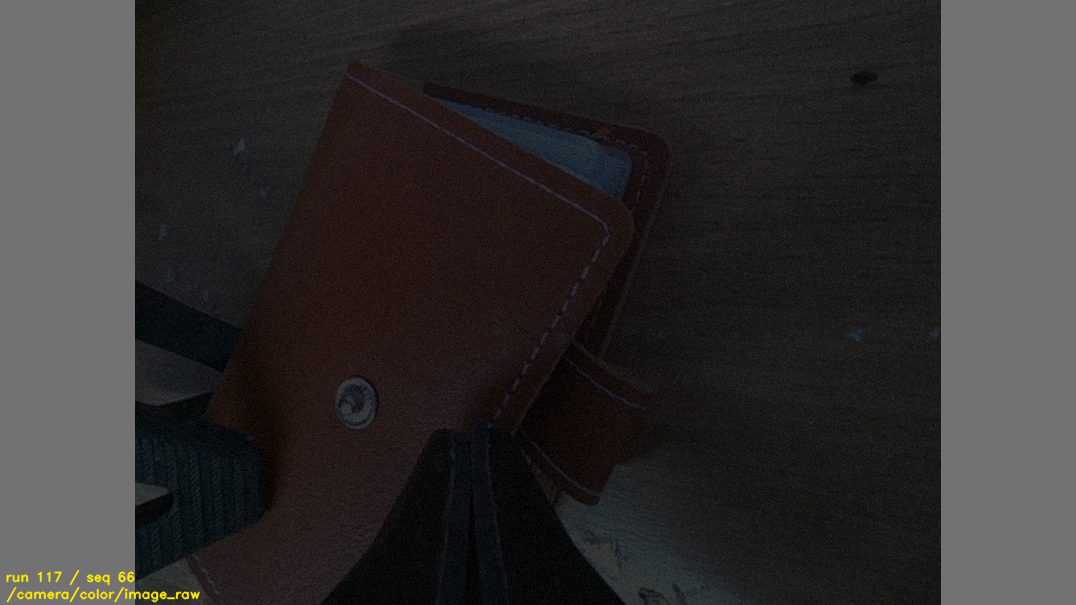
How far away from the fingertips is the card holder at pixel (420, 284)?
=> Approx. 0.030 meters.
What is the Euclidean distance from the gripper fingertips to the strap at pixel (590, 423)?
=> Approx. 0.020 meters.
